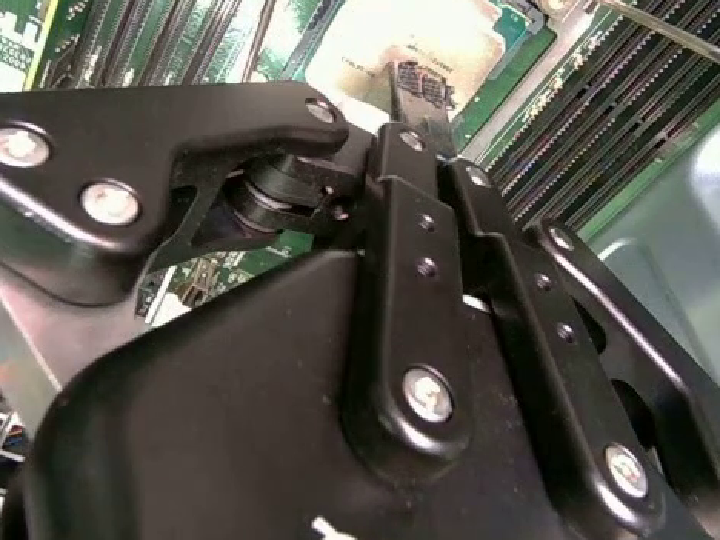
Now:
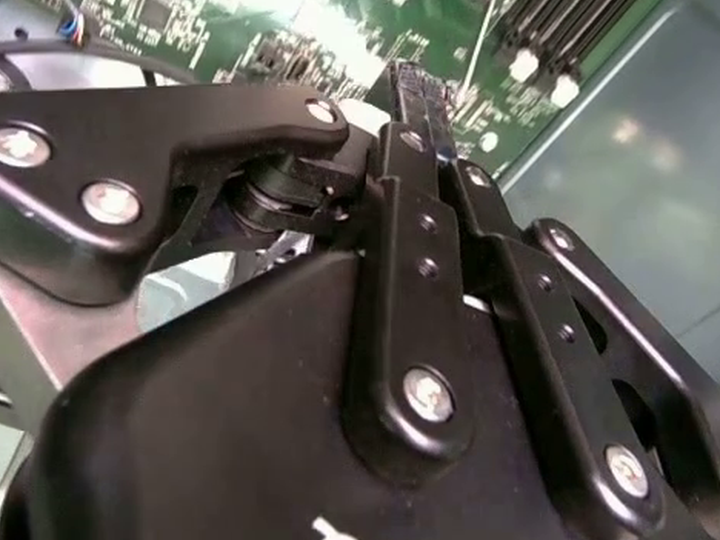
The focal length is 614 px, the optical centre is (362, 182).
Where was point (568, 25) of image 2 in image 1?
hidden
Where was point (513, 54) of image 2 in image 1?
hidden
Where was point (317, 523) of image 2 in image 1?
on the gripper
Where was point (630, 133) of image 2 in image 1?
hidden
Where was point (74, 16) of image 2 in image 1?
out of view
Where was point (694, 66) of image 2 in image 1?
hidden
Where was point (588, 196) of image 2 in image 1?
hidden
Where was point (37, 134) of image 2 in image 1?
on the gripper
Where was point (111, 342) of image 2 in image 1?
on the gripper
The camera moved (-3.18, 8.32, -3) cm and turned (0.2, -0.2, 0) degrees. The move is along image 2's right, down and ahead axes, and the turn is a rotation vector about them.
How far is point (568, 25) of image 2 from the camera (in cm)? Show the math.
Same point in image 1: hidden, so can't triangulate
Depth ≈ 23.2 cm
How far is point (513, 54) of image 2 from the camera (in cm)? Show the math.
Same point in image 1: hidden, so can't triangulate
Depth ≈ 22.6 cm
